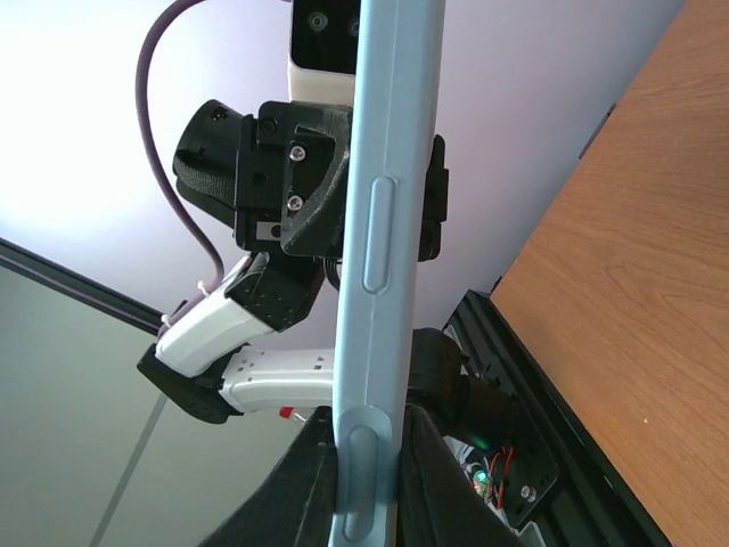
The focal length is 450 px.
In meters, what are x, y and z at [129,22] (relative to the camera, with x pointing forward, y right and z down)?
(0.596, -0.318, -0.337)

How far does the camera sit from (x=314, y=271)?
333 mm

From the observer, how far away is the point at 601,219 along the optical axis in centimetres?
48.2

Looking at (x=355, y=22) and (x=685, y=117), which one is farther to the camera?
(x=685, y=117)

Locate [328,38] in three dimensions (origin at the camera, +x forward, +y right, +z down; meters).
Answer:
(0.201, -0.016, -0.106)

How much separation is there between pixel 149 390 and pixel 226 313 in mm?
578

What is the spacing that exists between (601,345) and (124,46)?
69.1cm

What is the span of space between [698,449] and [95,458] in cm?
102.3

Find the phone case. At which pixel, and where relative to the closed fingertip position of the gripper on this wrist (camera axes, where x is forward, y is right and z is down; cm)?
[390, 229], offset (-2.6, 0.3, -3.9)

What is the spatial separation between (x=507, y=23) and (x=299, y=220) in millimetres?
585

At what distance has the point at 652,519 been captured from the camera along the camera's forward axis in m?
0.278

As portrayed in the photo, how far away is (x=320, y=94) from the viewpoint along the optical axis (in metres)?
0.210

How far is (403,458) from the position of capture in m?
0.073

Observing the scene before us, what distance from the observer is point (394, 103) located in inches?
2.66

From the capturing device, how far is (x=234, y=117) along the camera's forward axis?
0.897 feet

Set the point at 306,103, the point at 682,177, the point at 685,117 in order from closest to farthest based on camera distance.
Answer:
the point at 306,103, the point at 682,177, the point at 685,117

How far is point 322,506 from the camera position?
0.200 ft
